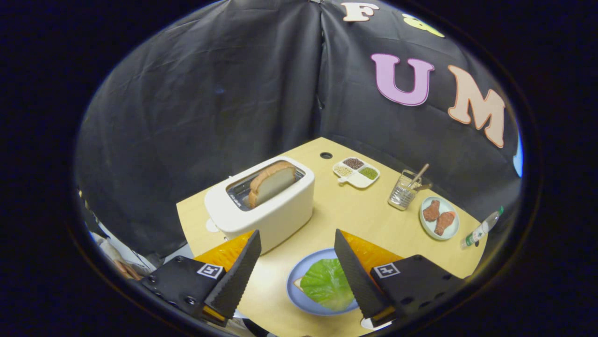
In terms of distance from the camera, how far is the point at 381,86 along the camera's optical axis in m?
0.580

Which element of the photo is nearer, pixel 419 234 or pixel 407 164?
pixel 419 234

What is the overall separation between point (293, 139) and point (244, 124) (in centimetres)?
33.7

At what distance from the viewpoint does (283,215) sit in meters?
0.263

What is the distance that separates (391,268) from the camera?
0.061 metres

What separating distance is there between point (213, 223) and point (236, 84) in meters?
0.666

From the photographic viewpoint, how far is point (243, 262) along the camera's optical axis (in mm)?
84

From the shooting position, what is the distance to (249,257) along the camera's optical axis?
0.322 feet

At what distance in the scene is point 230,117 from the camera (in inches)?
24.41

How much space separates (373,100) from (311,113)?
15.38 inches

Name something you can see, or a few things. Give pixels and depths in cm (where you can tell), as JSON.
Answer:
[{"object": "green leaf", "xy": [325, 283], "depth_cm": 23.0}, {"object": "wooden stick", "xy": [420, 174], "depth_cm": 39.6}, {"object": "blue plate", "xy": [299, 275], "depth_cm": 25.4}, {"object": "white toaster", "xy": [266, 205], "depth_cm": 22.9}, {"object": "small bottle", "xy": [481, 229]}]

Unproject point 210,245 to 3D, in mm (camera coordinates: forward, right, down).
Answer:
(303, -239, 209)

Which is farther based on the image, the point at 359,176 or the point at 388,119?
the point at 388,119

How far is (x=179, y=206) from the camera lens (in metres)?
0.381

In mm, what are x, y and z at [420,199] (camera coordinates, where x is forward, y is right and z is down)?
(455, 453, 109)

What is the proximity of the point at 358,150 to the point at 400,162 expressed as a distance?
27.2cm

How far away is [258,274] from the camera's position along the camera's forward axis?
26.2 cm
